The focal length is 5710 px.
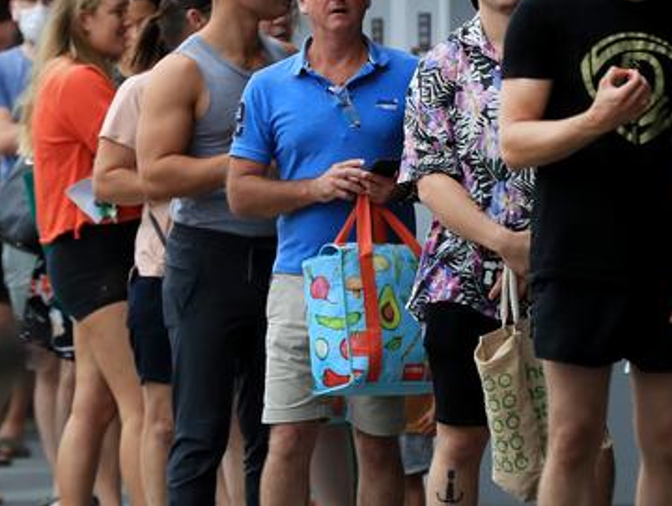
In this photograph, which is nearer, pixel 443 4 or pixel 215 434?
pixel 215 434

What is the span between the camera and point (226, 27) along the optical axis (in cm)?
1928

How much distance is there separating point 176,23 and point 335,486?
1891 millimetres

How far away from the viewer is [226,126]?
19137 millimetres

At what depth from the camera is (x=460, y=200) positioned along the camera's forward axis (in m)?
17.2

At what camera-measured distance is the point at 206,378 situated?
18751 millimetres

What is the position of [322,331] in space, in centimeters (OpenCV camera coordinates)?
(-4, 24, 1783)

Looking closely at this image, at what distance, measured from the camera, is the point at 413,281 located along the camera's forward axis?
59.2 ft

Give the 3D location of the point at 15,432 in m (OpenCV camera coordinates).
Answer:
(-1.83, 1.02, 32.56)

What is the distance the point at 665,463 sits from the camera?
15.3m

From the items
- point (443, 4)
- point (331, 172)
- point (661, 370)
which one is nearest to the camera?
point (661, 370)

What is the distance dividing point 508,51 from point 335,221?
290cm

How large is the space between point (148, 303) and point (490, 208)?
309 centimetres

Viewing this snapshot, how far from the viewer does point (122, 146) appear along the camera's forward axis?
2003 centimetres

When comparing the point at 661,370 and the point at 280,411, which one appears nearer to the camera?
the point at 661,370

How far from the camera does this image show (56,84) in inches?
825

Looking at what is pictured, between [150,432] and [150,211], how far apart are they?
2.61 feet

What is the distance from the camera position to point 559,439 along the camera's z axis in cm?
1519

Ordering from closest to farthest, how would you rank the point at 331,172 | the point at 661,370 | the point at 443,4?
the point at 661,370 → the point at 331,172 → the point at 443,4

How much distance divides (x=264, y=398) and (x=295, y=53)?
1.22 metres

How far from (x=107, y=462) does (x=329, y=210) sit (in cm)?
499

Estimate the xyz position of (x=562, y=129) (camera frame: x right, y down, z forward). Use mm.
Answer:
(587, -319, 14767)

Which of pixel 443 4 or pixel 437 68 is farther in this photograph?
pixel 443 4
